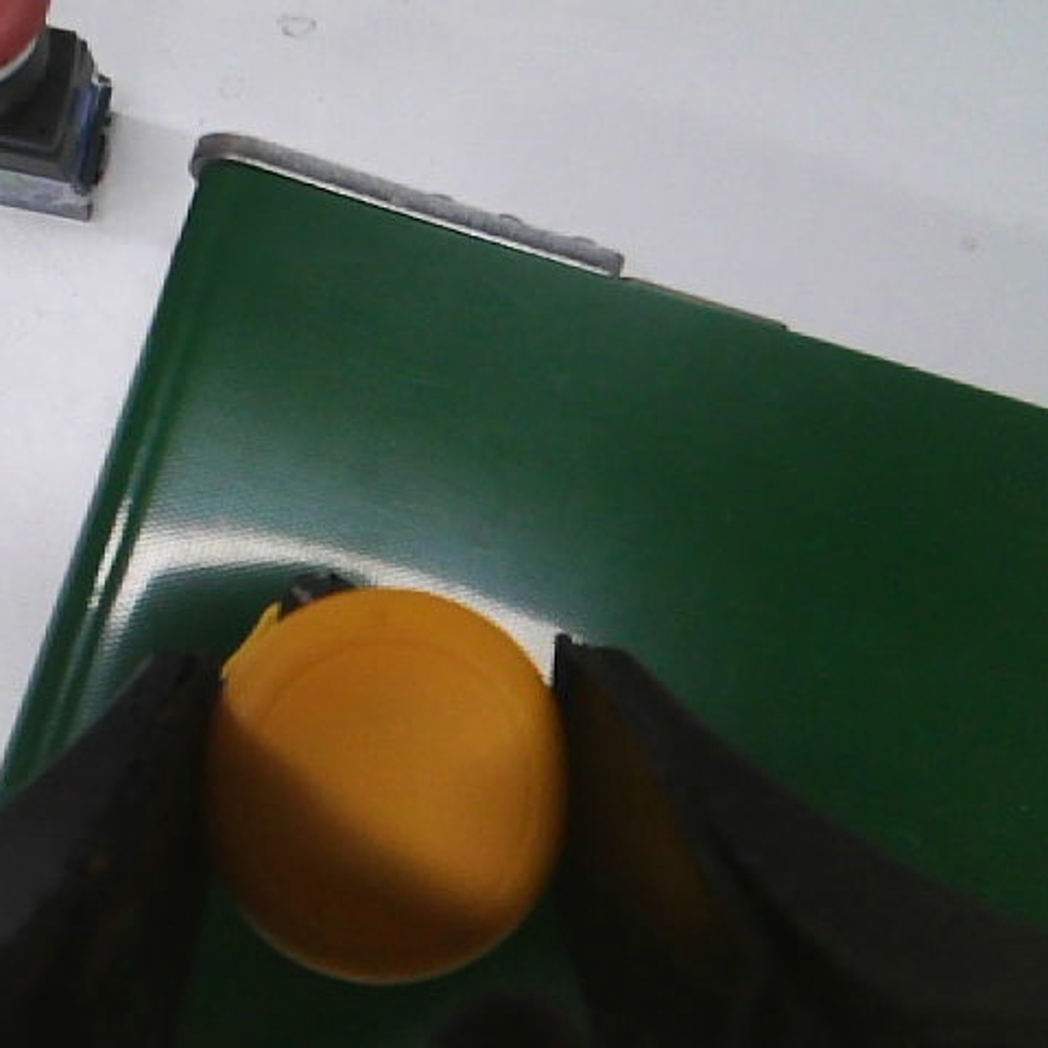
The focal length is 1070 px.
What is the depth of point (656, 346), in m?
0.194
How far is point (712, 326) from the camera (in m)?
0.195
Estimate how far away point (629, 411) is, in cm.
19.2
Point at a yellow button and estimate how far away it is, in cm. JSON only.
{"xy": [389, 776], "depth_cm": 10.8}
